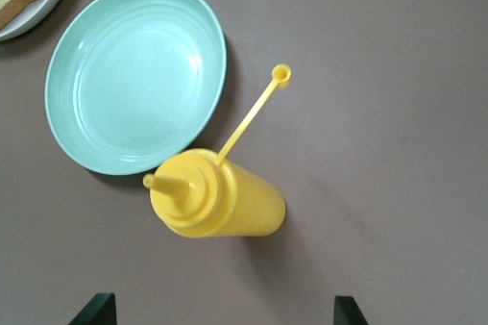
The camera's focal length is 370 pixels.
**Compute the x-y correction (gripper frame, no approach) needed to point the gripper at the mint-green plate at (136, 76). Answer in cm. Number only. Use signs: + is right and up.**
(-10.6, 12.9)

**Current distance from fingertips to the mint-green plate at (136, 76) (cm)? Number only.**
28.8

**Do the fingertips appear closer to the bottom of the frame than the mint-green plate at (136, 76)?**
yes

